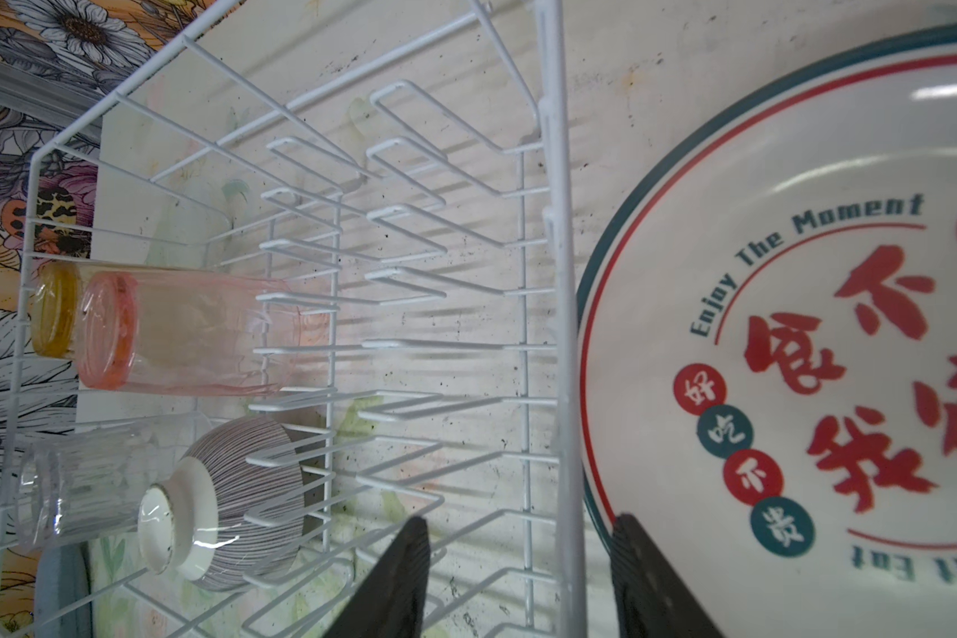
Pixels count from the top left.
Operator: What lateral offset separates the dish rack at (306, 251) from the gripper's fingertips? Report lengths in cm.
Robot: 17.4 centimeters to the left
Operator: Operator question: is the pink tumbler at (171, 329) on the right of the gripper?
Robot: no
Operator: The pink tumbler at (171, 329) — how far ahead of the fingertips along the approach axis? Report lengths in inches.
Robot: 5.2 inches
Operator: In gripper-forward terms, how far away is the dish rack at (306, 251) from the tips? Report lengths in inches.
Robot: 9.7 inches
